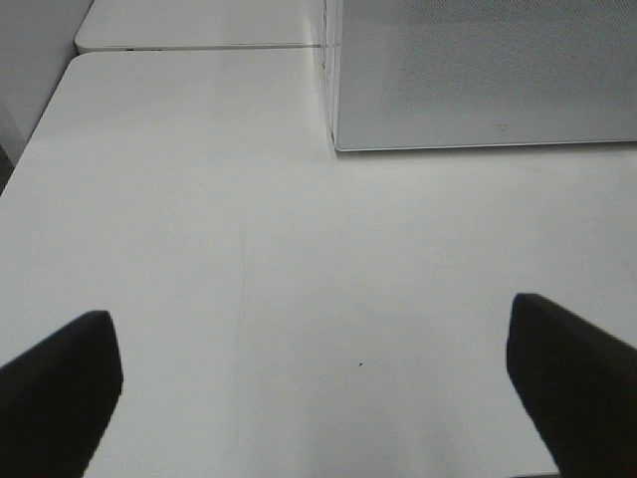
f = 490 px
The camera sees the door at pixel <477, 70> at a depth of 18.8 inches.
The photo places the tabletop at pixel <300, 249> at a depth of 18.2 inches.
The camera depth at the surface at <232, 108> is 24.1 inches.
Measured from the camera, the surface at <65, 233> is 18.8 inches away.
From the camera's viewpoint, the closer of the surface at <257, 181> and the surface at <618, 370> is the surface at <618, 370>.
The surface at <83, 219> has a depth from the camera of 19.2 inches.
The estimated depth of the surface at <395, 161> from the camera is 21.4 inches.
